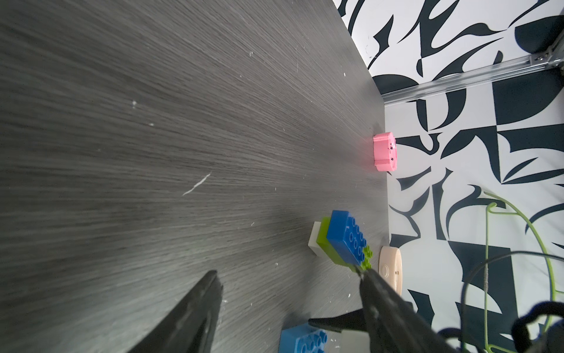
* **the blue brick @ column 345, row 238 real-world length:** 69 mm
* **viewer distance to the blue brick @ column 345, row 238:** 197 mm
